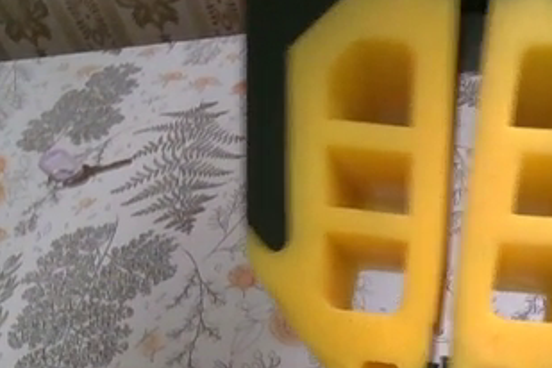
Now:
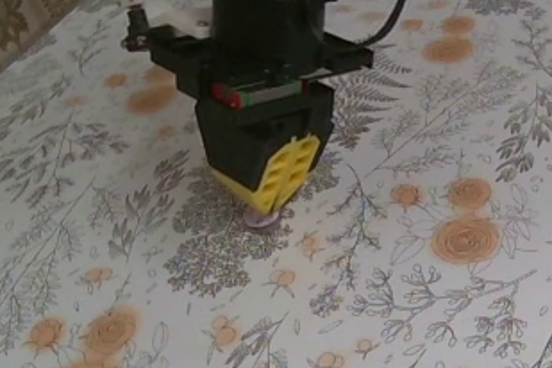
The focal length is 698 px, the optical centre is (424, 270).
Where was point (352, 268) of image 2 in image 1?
[194, 364]
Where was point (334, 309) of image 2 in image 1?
out of view
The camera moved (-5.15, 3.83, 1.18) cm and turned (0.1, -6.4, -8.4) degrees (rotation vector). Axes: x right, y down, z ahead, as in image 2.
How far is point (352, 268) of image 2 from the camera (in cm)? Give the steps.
Match in image 1: (194, 364)
Lens distortion: small
Corrected for the turn = (194, 364) rotated by (-0.1, 6.4, 8.4) degrees = (267, 334)
Shift in x = 267 − 352 = -85 px
Pixels from centre = 267 − 424 = -157 px
Depth = (focal length × move right − pixels from centre × move ahead) ÷ shift = (698 × (-5.15) − (-157) × 1.18) ÷ (-85) = (-3594.7 − (-185.26)) ÷ (-85) = -3409.44 ÷ (-85) = 40.1 cm
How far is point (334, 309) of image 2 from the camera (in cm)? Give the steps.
Match in image 1: out of view, so can't triangulate
Depth by eye ≈ 37.4 cm
